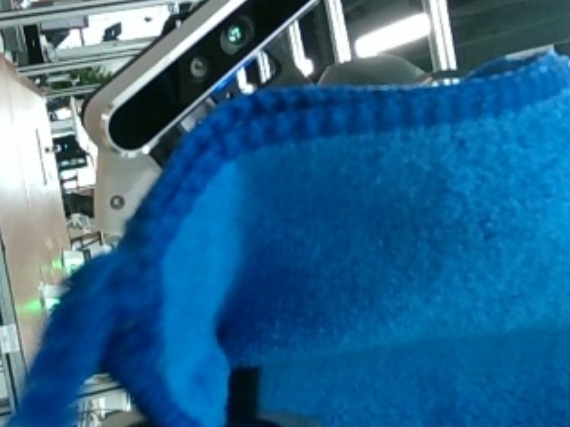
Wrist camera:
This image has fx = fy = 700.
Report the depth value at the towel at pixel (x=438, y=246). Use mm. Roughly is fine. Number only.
157
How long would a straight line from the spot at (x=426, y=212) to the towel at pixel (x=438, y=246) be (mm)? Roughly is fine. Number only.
8
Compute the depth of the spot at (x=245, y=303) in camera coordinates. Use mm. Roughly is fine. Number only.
152
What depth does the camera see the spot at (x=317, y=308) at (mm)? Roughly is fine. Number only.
155
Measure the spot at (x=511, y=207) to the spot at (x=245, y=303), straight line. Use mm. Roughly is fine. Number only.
63
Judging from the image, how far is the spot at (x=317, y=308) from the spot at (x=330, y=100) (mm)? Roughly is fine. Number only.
45
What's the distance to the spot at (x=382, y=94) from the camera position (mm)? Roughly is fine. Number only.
153
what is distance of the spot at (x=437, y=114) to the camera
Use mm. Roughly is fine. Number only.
155
